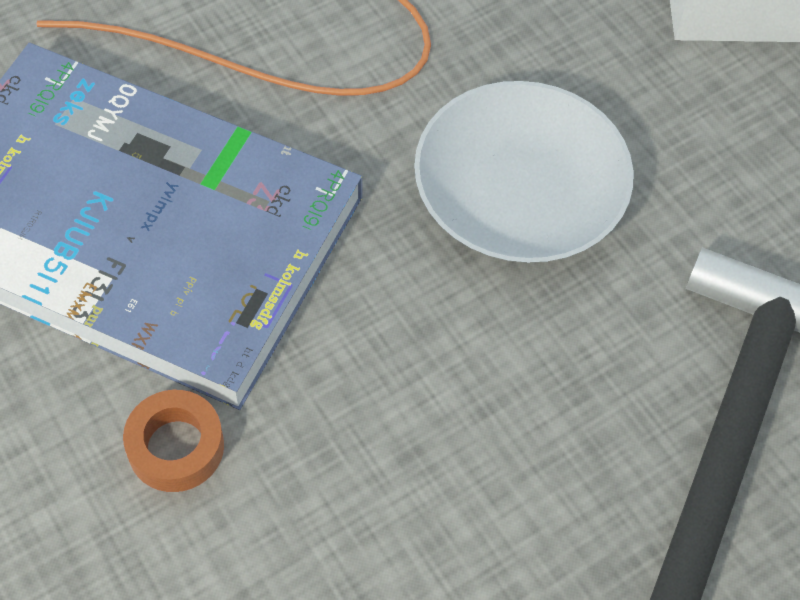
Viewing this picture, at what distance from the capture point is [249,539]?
765mm

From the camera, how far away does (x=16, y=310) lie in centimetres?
83.0

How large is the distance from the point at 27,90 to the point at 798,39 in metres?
0.511

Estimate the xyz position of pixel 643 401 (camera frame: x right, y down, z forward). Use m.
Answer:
(0.142, 0.059, 0.813)

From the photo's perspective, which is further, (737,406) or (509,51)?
(509,51)

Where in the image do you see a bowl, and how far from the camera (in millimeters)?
[524,171], 885 millimeters

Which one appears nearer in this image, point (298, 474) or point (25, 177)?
point (298, 474)

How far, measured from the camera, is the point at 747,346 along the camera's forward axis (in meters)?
0.809

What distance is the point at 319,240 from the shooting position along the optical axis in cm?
83.1

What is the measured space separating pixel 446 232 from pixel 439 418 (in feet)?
0.416

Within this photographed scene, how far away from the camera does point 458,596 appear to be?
75.3 centimetres

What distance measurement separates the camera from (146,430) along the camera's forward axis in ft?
2.563

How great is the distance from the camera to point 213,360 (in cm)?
79.0

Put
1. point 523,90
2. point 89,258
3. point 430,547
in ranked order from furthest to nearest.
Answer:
point 523,90, point 89,258, point 430,547

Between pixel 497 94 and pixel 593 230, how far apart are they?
0.372 ft

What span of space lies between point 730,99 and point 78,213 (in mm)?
428

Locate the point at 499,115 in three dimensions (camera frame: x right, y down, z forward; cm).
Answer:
(6.4, -11.9, 89.6)

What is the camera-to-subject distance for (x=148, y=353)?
79.7cm
